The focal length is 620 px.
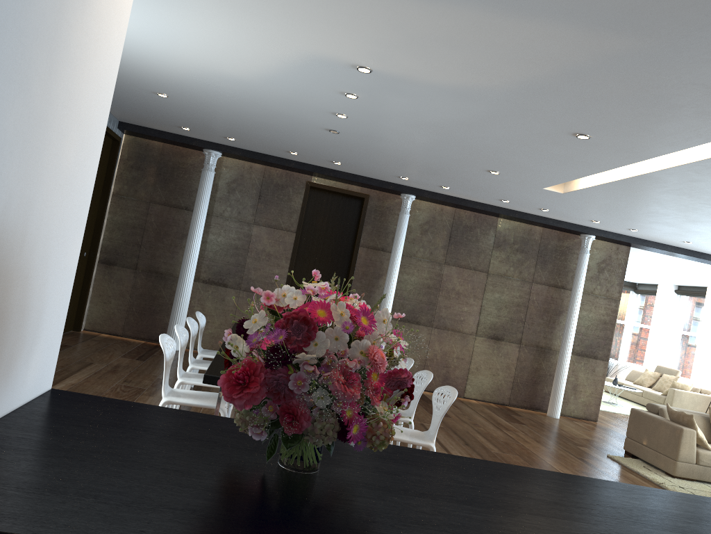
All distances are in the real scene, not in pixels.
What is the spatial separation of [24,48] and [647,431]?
25.6 feet

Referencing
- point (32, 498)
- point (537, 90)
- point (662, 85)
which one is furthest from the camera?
point (537, 90)

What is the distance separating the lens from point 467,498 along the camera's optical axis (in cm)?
172

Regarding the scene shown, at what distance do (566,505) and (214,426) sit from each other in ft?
3.62

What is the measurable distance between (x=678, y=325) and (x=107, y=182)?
45.7ft

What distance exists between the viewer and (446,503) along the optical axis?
1.65 meters

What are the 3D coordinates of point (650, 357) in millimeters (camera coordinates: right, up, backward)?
(7637, -2348, -15955)

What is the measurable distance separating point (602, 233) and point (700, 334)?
264 inches

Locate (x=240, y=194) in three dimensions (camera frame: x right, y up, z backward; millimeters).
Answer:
(-1714, 1082, -9185)

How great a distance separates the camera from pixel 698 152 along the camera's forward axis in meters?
5.09

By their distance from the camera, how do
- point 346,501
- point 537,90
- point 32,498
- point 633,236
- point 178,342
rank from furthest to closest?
point 633,236 → point 178,342 → point 537,90 → point 346,501 → point 32,498

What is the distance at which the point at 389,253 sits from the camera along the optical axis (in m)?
9.50

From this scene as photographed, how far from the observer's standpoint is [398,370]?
1629mm

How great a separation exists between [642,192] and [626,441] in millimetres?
3253

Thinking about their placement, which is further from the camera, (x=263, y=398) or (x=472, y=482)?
(x=472, y=482)

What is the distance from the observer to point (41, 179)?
5.13ft

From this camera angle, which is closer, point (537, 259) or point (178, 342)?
point (178, 342)

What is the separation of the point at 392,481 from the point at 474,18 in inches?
102

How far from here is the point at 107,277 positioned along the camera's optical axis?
8.93 meters

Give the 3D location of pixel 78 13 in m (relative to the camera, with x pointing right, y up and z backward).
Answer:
(-0.71, 0.65, -1.58)

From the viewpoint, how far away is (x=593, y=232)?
9.50 metres

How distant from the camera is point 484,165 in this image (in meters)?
6.79

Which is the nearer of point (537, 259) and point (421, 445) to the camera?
point (421, 445)
